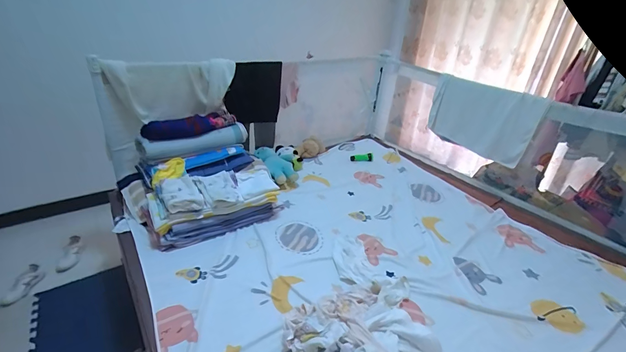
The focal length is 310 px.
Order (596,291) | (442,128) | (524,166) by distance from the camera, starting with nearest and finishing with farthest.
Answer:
(596,291)
(524,166)
(442,128)

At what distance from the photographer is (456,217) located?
1.571 m

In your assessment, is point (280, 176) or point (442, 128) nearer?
point (280, 176)

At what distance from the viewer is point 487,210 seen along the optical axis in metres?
1.592

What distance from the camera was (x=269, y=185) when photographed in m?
1.562

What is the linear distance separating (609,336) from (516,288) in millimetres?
272

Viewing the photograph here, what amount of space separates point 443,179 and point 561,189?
0.796 m

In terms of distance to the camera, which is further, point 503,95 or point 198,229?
point 503,95

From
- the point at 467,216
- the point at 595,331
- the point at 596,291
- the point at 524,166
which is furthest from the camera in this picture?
the point at 524,166

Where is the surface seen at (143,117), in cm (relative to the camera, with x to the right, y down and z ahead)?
(-84.8, -29.5, 156.9)

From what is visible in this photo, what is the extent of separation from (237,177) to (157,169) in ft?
1.143

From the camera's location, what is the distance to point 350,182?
189.6 cm

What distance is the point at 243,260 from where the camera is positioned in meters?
1.255

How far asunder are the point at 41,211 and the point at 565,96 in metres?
3.011

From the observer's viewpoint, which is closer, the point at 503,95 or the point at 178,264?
the point at 178,264

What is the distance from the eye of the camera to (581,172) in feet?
6.351

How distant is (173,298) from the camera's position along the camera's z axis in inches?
42.36

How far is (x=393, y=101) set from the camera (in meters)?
2.234

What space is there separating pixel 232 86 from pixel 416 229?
1.163 metres

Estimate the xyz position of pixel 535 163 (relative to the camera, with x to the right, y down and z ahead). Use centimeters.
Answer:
(118.2, -6.6, 166.3)

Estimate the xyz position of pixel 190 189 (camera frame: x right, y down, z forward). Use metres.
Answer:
(-0.542, 0.060, 1.381)

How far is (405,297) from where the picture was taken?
1128 millimetres

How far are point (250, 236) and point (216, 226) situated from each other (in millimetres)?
153
